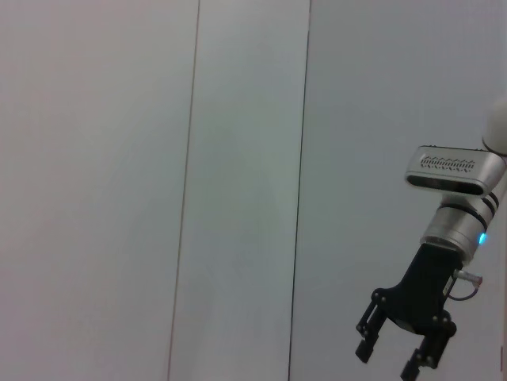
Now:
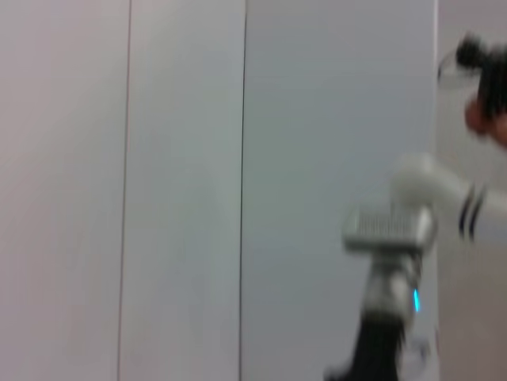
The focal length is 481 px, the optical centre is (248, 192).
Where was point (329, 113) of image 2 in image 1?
[396, 103]
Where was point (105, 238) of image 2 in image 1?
[165, 211]
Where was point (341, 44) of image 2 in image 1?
[412, 33]
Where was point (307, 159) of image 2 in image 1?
[369, 151]
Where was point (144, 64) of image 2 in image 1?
[211, 44]
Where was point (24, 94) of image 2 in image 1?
[98, 63]
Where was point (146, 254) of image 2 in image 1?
[202, 232]
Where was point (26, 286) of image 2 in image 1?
[90, 249]
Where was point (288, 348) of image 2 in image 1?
[339, 343]
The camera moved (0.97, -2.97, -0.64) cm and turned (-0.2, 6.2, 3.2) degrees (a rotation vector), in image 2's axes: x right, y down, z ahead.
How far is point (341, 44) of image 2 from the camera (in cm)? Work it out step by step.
In image 1: (412, 33)
Lens distortion: small
Without the rotation = (412, 33) rotated by (0.2, -6.2, -3.2) degrees = (347, 29)
Disparity in y = 29 - 44 = -15 px
Pixels from centre = 29 - 192 = -163 px
Depth = (focal length · move down - pixels from centre · move ahead) / disparity = (481 · (-2.97) - (-163) · (-0.64)) / (-15) = (-1428.57 - 104.32) / (-15) = -1532.89 / (-15) = 102.2 cm
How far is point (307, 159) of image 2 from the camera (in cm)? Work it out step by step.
In image 1: (369, 151)
Lens distortion: small
Without the rotation = (369, 151) rotated by (0.2, -6.2, -3.2) degrees = (313, 145)
Disparity in y = 145 - 159 = -14 px
Pixels from centre = 145 - 192 = -47 px
Depth = (focal length · move down - pixels from centre · move ahead) / disparity = (481 · (-2.97) - (-47) · (-0.64)) / (-14) = (-1428.57 - 30.08) / (-14) = -1458.65 / (-14) = 104.2 cm
